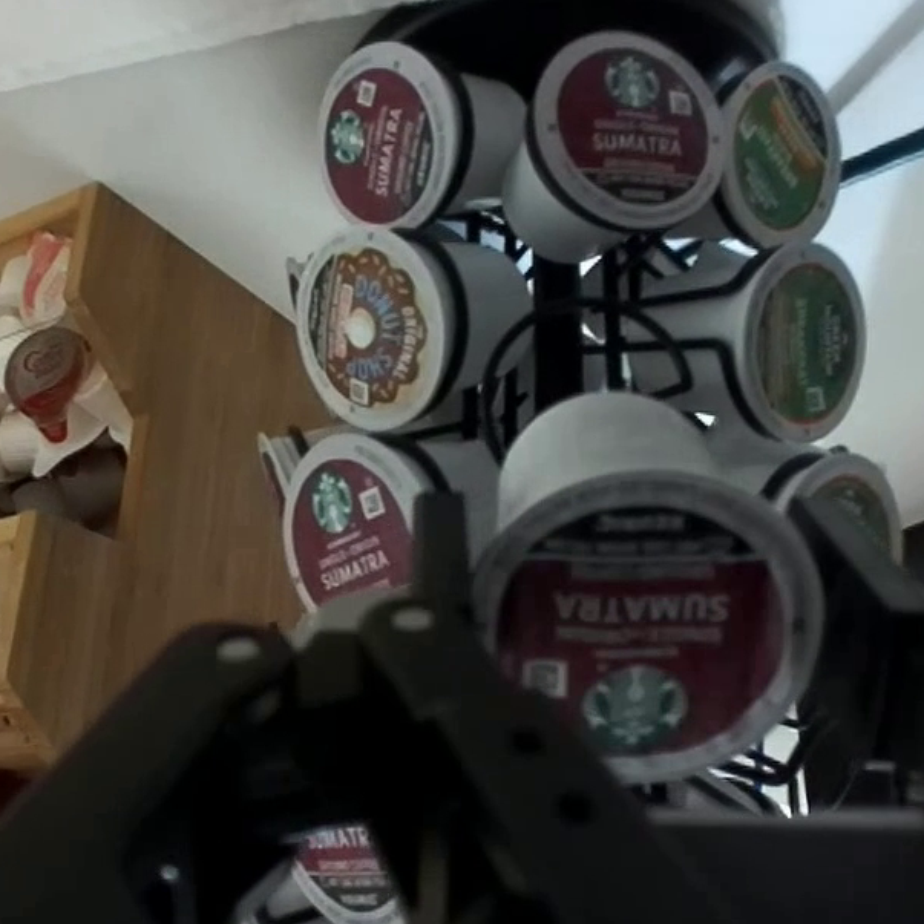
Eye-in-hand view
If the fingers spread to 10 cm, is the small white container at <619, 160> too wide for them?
No
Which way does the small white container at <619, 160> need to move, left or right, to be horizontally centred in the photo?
left
